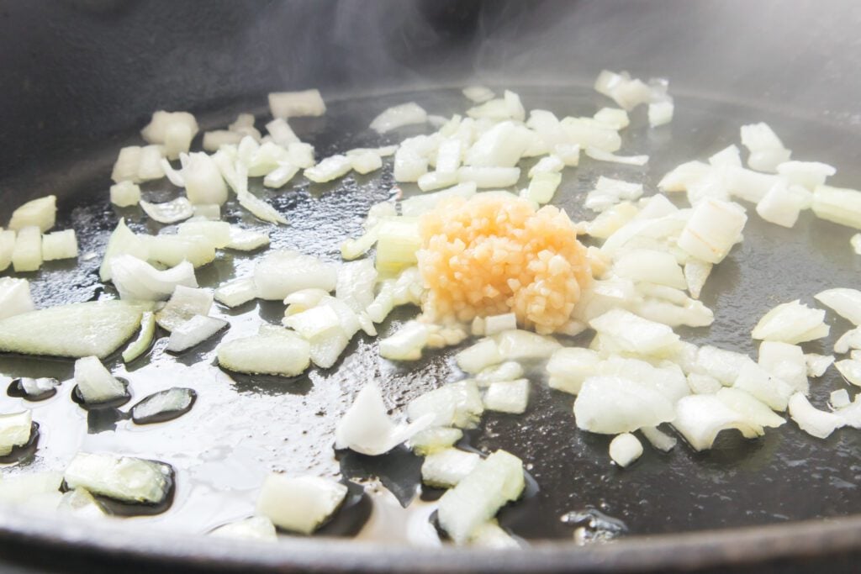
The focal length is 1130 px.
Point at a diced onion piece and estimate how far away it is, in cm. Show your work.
Location: (118, 477)
Opposite edges: (66, 469), (170, 486)
Span in the image = √((170 − 66)² + (486 − 469)²) = 105 px
Actual span ≈ 1.5 cm
Distance = focal length × actual span / span in the image = 1130 × 1.5 / 105 = 16.1 cm
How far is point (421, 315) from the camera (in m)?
0.194
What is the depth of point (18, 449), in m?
0.169
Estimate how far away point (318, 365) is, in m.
0.184
